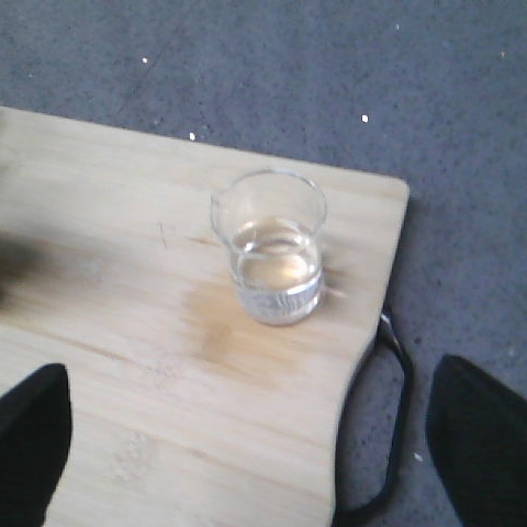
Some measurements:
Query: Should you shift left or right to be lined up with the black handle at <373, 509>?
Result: right
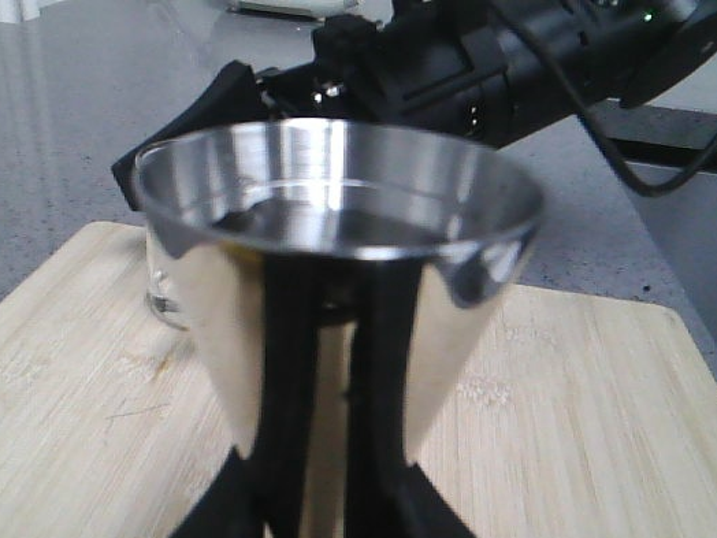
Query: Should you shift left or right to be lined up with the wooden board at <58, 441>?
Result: left
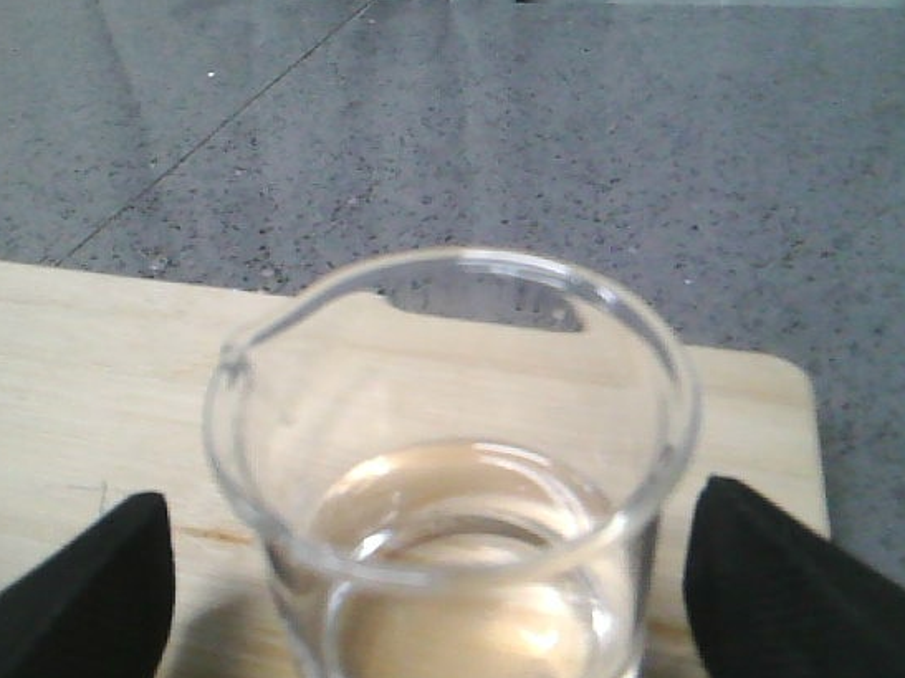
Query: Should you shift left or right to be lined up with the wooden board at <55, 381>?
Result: left
